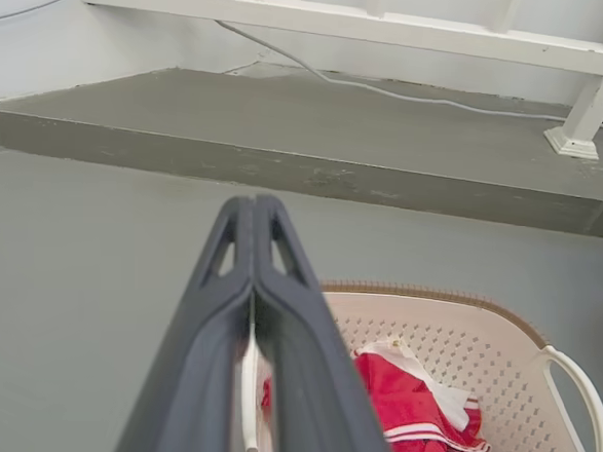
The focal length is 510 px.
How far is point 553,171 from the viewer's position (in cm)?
86.5

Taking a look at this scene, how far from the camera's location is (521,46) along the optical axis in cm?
79.3

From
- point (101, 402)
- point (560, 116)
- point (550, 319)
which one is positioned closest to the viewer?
point (101, 402)

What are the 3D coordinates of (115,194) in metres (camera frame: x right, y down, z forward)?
(-0.289, -0.049, 0.749)

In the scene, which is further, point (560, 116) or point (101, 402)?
point (560, 116)

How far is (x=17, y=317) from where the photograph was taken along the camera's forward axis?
22.23 inches

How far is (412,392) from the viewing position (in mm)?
517

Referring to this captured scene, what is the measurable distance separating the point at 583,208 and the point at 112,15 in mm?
826

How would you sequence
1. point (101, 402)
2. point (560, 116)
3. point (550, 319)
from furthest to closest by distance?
point (560, 116)
point (550, 319)
point (101, 402)

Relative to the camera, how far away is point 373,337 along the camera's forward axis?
0.56 meters

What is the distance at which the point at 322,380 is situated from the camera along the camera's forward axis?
0.215ft

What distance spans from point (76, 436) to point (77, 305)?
0.537ft

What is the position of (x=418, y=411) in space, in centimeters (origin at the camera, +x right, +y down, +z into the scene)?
(10.8, 17.2, 49.7)

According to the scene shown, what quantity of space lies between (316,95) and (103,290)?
0.54 meters

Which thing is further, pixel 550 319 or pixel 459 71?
pixel 459 71

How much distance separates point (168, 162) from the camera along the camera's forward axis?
79.1cm

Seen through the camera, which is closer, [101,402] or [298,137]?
[101,402]

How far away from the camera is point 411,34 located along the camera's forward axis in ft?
2.55

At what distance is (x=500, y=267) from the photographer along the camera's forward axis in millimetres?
775

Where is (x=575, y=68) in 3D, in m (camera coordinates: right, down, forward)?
(0.430, -0.250, 0.818)

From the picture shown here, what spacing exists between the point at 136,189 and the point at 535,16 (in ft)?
2.72

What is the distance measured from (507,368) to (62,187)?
0.64 metres

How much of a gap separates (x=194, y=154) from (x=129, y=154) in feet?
0.36
